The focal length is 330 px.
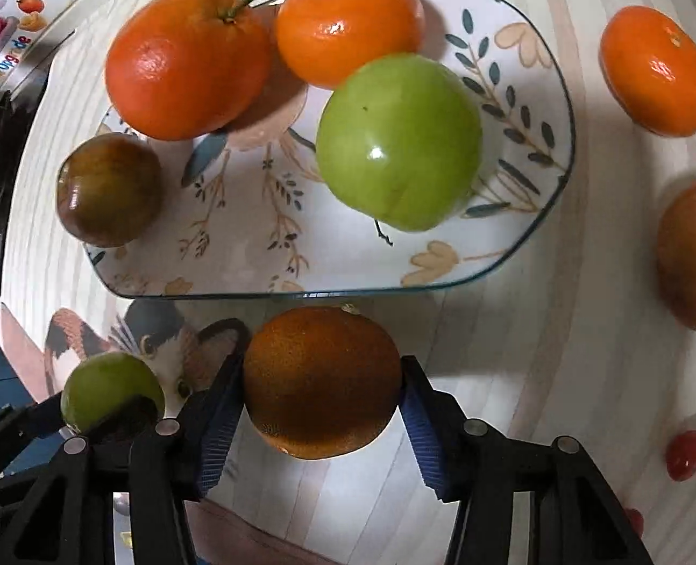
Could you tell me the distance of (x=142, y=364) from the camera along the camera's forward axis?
14.5cm

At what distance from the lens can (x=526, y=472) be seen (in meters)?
0.063

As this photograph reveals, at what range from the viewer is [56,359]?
0.747 feet

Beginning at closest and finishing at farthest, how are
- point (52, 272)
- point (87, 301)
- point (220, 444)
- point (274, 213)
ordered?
point (220, 444), point (274, 213), point (87, 301), point (52, 272)

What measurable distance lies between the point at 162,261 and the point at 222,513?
0.529 ft

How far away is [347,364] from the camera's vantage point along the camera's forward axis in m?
0.099

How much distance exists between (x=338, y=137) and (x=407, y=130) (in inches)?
0.77

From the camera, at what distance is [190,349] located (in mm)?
169

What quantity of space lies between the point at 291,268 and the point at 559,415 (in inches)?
5.20

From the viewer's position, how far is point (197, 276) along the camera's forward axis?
0.144 m

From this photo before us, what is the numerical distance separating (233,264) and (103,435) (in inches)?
3.89

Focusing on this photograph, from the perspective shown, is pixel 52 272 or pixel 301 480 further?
pixel 52 272

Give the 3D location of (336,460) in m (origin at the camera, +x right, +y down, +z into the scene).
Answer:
(-0.004, 0.085, 0.143)

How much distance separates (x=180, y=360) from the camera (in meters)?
0.171

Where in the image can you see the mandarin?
[656,70]

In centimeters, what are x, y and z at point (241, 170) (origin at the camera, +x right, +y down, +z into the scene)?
(-5.2, -5.6, 15.3)

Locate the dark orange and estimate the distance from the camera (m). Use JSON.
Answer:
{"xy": [322, 380], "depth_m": 0.097}

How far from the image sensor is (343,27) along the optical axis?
9.2 centimetres

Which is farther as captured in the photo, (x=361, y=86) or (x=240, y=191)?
(x=240, y=191)
